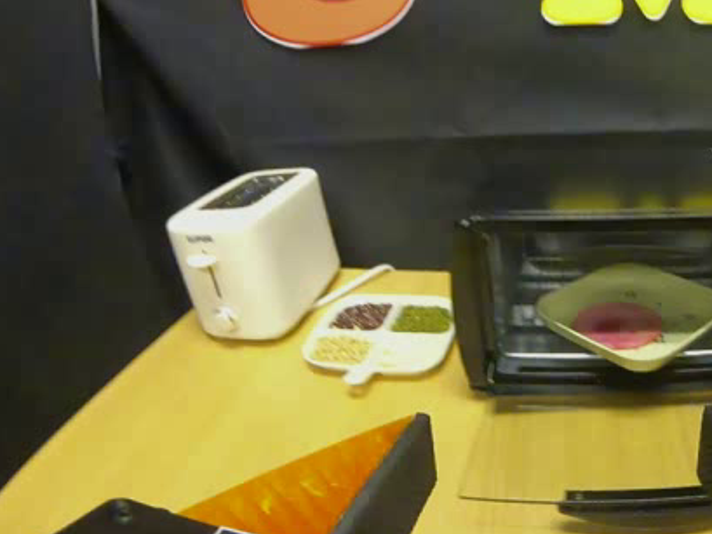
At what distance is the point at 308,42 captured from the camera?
27.46 inches

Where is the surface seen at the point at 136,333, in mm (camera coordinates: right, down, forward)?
(-369, 129, 862)

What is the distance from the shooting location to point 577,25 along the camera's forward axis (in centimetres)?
57.9

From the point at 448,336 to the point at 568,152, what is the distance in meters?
0.31

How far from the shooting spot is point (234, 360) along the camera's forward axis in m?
0.58

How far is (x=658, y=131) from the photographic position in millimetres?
593

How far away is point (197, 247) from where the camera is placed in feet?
1.81

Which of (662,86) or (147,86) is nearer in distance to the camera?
(662,86)

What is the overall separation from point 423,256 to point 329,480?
25.78 inches

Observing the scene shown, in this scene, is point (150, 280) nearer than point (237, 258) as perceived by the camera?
No

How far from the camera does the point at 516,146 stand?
0.66 metres

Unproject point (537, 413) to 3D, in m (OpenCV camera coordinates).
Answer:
(0.140, 0.141, 0.431)

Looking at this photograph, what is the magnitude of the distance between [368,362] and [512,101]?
1.310 feet

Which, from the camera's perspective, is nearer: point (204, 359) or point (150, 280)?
point (204, 359)

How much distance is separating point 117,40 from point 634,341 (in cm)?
82.0

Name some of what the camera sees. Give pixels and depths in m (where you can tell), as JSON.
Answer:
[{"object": "lowered glass door", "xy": [613, 456]}, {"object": "electric oven", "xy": [665, 291], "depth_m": 0.432}]

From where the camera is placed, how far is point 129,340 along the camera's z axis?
33.56 inches

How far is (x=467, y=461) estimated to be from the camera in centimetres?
40.0
